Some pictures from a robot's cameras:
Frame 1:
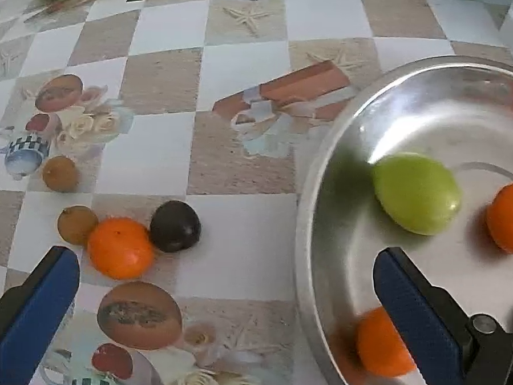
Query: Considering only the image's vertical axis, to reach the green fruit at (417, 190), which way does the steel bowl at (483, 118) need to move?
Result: Down.
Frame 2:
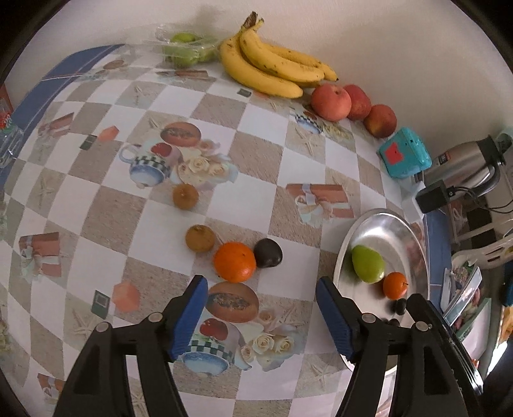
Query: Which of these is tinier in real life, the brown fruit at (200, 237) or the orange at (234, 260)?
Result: The brown fruit.
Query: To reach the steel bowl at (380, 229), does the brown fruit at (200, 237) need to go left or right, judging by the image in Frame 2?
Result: Right.
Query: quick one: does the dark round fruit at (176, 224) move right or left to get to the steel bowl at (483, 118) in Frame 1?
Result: Right.
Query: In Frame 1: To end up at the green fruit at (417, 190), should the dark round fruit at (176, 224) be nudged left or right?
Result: Right.
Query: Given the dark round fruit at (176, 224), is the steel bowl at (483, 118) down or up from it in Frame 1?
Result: Up.
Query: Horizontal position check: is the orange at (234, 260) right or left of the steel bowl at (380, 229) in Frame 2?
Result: Left.
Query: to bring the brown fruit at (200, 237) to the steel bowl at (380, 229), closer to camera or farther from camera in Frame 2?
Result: Farther.
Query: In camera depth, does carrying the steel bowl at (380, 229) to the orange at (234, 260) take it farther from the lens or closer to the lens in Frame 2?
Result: Closer.
